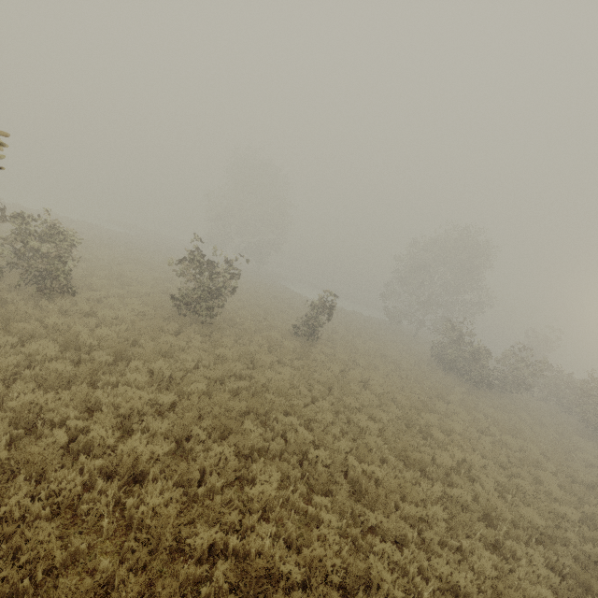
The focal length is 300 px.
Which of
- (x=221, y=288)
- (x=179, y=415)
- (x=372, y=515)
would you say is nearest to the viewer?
(x=372, y=515)

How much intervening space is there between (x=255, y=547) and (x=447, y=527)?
507cm

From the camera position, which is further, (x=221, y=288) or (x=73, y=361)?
(x=221, y=288)

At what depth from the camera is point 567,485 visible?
10367mm

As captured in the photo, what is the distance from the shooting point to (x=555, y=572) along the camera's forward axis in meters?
6.62

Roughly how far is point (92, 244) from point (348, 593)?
1002 inches

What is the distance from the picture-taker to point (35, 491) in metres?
4.36

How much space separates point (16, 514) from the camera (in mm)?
3824

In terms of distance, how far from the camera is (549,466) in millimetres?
11523

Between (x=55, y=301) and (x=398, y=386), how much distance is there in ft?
48.8

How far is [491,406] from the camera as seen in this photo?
1777cm

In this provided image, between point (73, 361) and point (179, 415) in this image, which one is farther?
point (73, 361)

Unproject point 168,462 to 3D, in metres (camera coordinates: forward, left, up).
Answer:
(5.57, 2.43, -3.04)

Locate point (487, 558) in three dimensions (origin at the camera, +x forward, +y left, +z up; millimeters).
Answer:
(5801, -3653, -5030)

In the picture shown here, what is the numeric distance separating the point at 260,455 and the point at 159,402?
276 cm

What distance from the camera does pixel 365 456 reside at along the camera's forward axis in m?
7.82

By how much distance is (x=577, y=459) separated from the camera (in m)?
14.4

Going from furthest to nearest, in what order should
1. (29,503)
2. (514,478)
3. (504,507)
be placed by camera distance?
(514,478)
(504,507)
(29,503)

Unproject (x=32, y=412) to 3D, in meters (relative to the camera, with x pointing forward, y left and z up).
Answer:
(5.65, 5.04, -2.14)

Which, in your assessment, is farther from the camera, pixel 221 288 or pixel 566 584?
pixel 221 288

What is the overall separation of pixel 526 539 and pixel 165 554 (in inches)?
325

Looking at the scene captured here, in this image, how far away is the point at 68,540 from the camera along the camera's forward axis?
13.2ft
